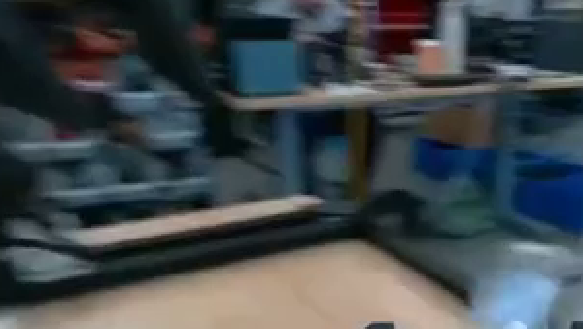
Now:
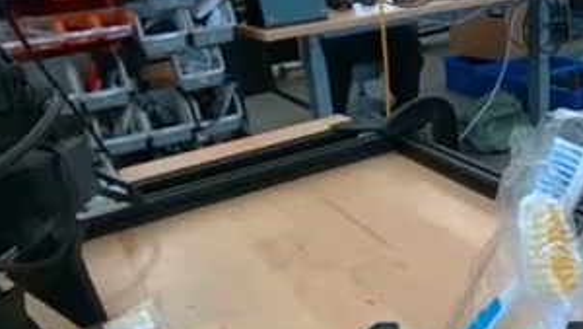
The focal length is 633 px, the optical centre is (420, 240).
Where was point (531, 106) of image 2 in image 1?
[494, 196]
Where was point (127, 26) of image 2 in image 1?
[102, 82]
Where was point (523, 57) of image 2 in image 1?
[490, 147]
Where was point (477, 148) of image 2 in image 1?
[438, 230]
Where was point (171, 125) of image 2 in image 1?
[135, 182]
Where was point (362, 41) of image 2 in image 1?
[333, 115]
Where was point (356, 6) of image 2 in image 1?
[332, 85]
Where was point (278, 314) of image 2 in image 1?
out of view
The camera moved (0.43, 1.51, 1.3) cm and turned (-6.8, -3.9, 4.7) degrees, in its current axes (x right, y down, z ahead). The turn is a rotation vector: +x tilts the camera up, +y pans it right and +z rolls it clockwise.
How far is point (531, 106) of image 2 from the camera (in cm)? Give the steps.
In image 1: (494, 196)
Lens distortion: small
Corrected for the turn = (494, 196) rotated by (6.8, 3.9, -4.7) degrees = (533, 111)
Disparity in y = 111 - 106 = 5 px, too small to triangulate
Estimated depth ≈ 322.9 cm
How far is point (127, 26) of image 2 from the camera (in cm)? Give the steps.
In image 1: (102, 82)
Lens distortion: small
Corrected for the turn = (102, 82) rotated by (6.8, 3.9, -4.7) degrees = (130, 31)
Disparity in y = 31 - 26 = 5 px, too small to triangulate
Estimated depth ≈ 194.1 cm
